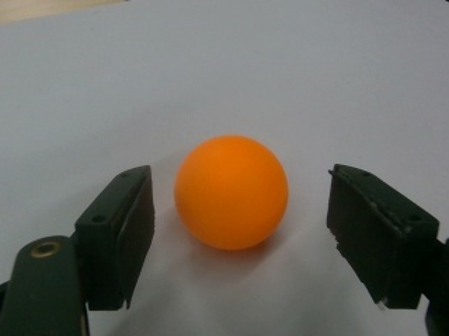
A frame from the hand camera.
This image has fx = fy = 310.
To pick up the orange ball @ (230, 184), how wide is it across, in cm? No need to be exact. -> 4 cm.
